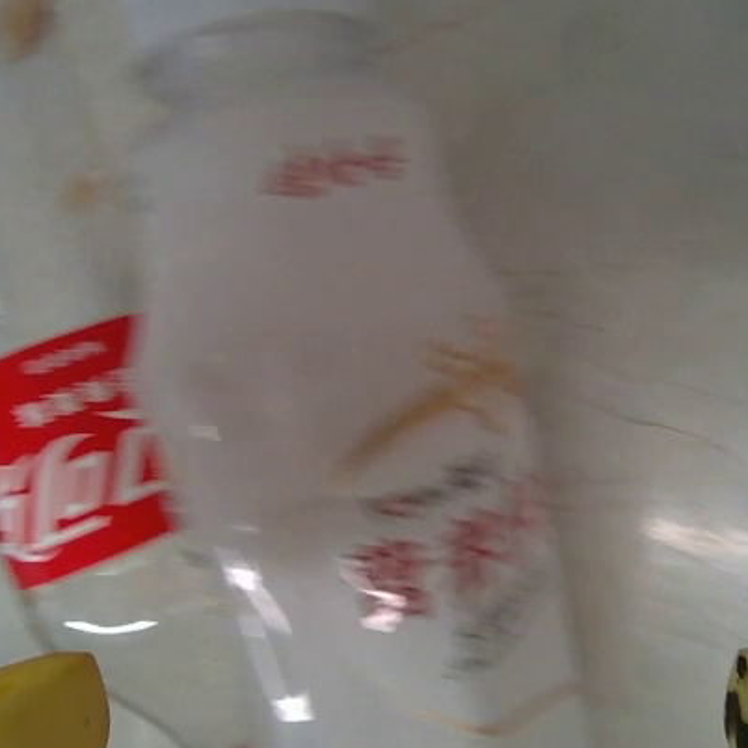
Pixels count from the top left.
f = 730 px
Is the white cap at (173,0) farther from the right or left edge of the photo? Answer: Right.
Suppose the white cap at (173,0) gets flicked horizontally so it leaves the picture as soon as possible. Does it go left or right? Answer: Left.
